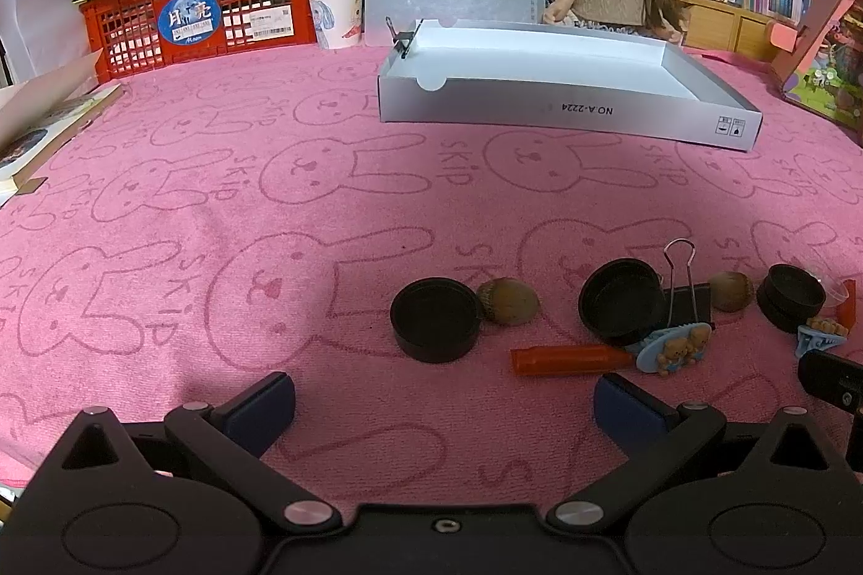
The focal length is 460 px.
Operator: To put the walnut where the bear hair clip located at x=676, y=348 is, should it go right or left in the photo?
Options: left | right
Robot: right
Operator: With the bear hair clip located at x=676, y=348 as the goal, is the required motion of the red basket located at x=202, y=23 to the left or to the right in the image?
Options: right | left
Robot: right
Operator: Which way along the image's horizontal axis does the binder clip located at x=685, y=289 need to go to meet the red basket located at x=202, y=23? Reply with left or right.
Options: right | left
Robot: left
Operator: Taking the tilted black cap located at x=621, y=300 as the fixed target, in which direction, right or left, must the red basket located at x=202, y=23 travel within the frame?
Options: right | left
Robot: right
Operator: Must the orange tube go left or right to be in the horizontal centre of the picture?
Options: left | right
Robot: left
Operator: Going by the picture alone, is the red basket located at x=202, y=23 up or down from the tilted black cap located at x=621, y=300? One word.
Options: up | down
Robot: up
